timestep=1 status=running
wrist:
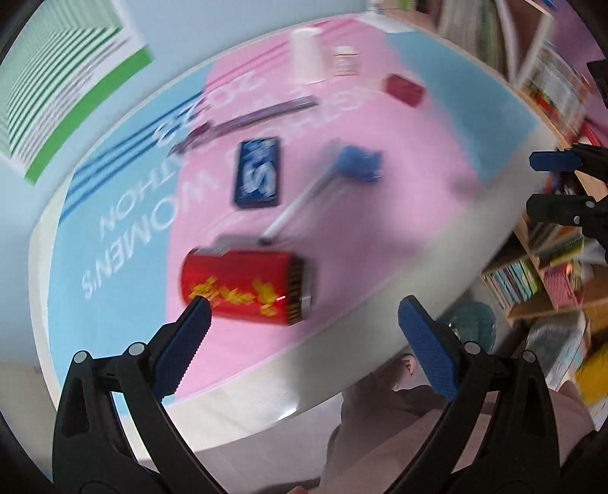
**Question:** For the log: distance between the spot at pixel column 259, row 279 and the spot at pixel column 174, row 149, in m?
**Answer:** 0.266 meters

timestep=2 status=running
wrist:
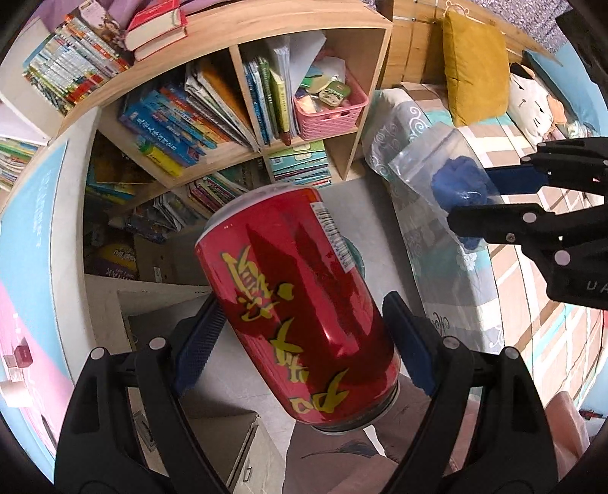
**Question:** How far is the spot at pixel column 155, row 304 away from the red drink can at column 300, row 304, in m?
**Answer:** 0.840 meters

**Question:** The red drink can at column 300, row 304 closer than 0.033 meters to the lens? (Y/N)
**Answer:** N

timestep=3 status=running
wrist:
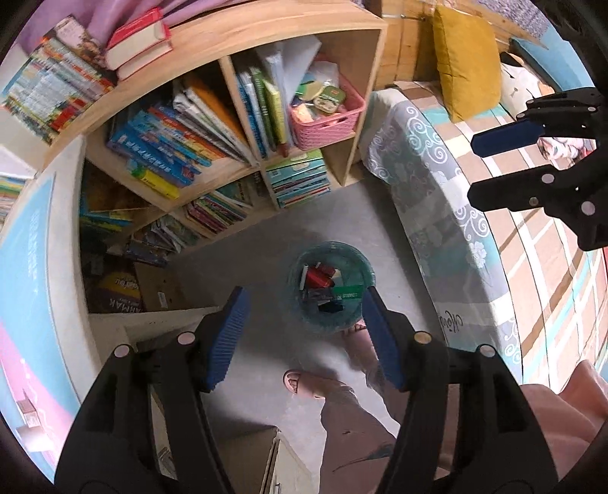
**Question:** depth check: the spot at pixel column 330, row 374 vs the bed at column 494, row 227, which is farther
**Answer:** The spot at pixel column 330, row 374

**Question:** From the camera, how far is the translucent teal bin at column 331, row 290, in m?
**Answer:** 0.742 meters

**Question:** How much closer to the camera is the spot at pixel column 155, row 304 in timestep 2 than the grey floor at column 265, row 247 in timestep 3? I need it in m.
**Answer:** 0.238 meters

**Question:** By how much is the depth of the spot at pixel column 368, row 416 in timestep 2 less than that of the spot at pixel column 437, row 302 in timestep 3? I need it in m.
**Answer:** 0.628 meters

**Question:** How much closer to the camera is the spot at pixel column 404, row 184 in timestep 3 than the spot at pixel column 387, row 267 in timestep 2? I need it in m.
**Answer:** 0.243 meters

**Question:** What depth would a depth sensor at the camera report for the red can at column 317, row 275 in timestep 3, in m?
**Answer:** 0.774 meters

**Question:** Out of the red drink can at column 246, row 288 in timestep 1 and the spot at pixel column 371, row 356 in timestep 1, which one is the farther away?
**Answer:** The spot at pixel column 371, row 356 in timestep 1

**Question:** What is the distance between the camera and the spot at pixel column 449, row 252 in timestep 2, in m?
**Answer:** 0.539 meters

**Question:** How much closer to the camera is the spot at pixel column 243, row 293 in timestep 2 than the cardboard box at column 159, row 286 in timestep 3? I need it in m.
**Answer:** 0.632 meters

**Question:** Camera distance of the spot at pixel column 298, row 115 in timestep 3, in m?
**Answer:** 0.495 meters

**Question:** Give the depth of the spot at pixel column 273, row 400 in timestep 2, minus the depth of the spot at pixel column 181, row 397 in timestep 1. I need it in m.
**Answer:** 0.588 meters

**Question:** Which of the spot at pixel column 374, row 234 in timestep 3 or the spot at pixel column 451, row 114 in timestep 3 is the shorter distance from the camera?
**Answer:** The spot at pixel column 451, row 114 in timestep 3

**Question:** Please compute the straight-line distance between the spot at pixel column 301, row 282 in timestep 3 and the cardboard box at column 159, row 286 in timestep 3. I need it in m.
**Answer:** 0.514 meters

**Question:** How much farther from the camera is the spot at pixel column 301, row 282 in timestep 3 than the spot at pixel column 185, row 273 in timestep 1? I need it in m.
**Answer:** 0.598 meters

